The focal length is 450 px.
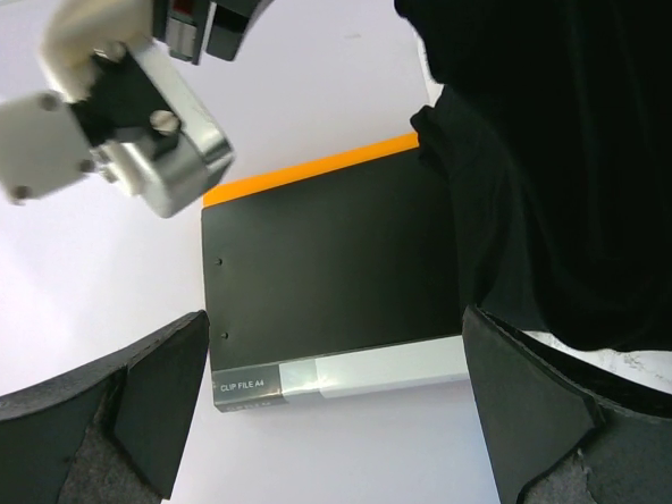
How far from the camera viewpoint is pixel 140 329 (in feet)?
1.801

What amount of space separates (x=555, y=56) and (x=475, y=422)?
0.409 meters

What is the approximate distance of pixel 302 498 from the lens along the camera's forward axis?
477 millimetres

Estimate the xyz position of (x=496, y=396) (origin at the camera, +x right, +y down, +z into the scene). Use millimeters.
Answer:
(42, 37, 113)

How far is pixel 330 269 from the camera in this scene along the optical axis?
0.476 metres

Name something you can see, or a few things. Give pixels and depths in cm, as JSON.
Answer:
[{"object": "black t-shirt", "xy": [573, 154], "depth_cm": 16.6}]

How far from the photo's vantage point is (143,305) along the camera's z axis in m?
0.556

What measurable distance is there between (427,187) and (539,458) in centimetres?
38.9

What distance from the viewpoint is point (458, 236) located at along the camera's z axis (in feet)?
1.394

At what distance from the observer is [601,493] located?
0.069 m

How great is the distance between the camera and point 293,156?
1.911 feet

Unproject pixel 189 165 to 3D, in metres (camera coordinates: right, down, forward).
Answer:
(-0.038, -0.023, 0.116)

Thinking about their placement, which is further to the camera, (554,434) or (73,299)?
(73,299)

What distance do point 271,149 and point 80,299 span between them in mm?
314

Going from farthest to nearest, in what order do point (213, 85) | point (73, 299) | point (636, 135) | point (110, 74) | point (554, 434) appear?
point (213, 85) > point (73, 299) > point (636, 135) > point (110, 74) > point (554, 434)

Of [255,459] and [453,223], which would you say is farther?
[255,459]

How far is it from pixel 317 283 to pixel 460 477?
10.08 inches

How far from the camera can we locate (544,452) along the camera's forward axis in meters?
0.087
